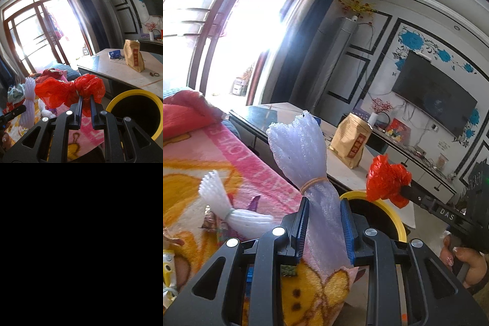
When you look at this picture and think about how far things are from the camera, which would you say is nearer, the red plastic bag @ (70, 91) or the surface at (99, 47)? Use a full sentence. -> In the comparison between the red plastic bag @ (70, 91) and the surface at (99, 47), the closer to the camera is the red plastic bag @ (70, 91).
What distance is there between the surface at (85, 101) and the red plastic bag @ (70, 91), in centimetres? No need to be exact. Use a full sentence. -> Between the surface at (85, 101) and the red plastic bag @ (70, 91), the distance is 3 centimetres.
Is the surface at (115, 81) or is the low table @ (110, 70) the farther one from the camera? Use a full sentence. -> Of the surface at (115, 81) and the low table @ (110, 70), the one sitting further away is the low table @ (110, 70).
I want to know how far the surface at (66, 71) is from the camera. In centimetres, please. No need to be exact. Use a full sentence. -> In camera coordinates, the surface at (66, 71) has a depth of 86 centimetres.
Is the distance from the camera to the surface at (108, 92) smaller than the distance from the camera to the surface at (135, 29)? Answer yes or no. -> Yes.
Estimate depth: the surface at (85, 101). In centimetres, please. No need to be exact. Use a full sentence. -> The camera is separated from the surface at (85, 101) by 11 centimetres.
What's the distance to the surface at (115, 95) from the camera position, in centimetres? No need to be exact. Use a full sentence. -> In this image, the depth of the surface at (115, 95) is roughly 70 centimetres.
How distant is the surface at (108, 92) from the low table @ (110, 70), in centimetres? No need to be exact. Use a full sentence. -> Between the low table @ (110, 70) and the surface at (108, 92), the distance is 26 centimetres.
